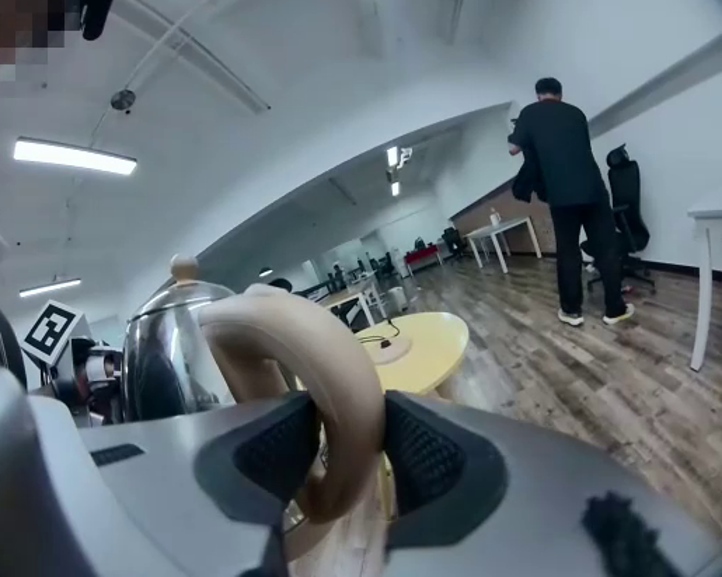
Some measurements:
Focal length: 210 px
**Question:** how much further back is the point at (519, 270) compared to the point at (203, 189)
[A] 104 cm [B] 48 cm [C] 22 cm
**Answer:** [B] 48 cm

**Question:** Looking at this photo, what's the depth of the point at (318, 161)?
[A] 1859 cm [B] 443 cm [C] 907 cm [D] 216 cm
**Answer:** [D] 216 cm

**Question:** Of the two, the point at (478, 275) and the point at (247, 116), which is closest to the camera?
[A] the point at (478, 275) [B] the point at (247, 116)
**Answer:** [B] the point at (247, 116)

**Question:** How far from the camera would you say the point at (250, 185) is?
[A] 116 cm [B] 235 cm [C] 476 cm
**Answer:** [B] 235 cm

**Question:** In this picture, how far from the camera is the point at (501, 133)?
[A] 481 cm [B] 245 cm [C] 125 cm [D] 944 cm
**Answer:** [B] 245 cm

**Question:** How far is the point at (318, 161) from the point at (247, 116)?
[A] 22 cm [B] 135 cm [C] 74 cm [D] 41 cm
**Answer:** [B] 135 cm

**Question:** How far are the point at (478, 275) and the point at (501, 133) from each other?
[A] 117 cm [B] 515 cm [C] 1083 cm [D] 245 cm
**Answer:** [D] 245 cm

